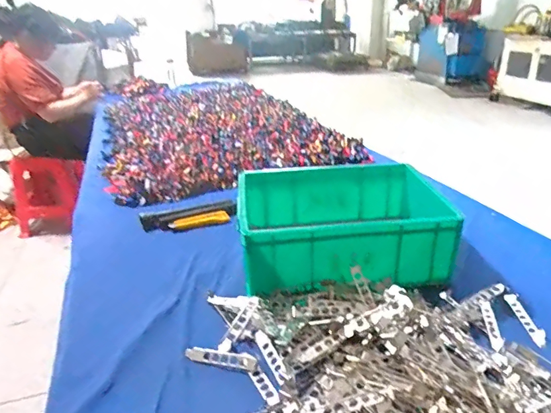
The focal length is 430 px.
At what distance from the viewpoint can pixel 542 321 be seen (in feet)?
2.315

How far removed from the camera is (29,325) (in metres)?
2.027

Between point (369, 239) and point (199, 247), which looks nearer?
point (369, 239)

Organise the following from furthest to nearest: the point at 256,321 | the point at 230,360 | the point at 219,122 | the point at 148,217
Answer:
the point at 219,122 > the point at 148,217 > the point at 256,321 > the point at 230,360

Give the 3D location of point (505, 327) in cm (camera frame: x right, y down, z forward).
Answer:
(38.4, 20.3, 70.1)

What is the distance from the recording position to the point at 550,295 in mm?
761

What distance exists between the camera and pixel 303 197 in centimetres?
104.9

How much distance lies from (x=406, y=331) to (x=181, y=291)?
43.2 centimetres

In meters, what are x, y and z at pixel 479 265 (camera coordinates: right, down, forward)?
(0.416, 0.120, 0.860)

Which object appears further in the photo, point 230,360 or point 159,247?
point 159,247

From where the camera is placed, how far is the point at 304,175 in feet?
3.392

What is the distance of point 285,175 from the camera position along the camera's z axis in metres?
1.025

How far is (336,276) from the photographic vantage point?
2.610 feet

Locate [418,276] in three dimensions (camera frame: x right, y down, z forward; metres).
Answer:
(0.275, 0.136, 0.820)

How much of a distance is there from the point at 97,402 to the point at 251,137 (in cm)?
127.6

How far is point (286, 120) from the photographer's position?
203.7 centimetres

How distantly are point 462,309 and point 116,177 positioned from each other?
1.105 meters

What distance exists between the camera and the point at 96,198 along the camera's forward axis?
4.182 ft

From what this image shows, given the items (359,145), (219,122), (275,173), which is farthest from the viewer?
(219,122)

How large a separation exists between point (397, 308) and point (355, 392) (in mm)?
159

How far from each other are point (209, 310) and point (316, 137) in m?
1.065

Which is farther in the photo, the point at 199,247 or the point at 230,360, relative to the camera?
the point at 199,247

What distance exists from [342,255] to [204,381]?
31.2 cm
